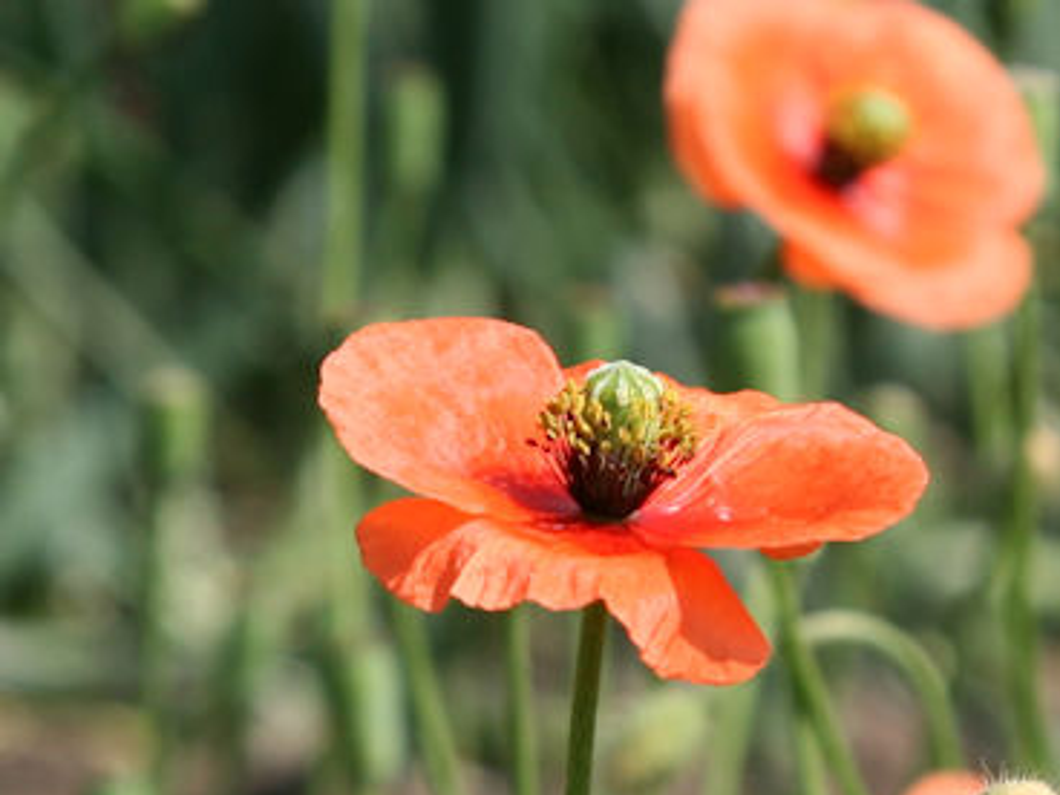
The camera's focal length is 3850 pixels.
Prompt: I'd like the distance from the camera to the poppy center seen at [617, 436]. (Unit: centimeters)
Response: 37.5

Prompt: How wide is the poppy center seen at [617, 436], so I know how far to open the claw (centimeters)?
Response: 1.4

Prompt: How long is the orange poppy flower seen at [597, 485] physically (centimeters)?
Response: 5.4

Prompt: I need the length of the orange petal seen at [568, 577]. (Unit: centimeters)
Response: 3.8

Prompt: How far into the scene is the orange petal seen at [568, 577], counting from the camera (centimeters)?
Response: 34.7

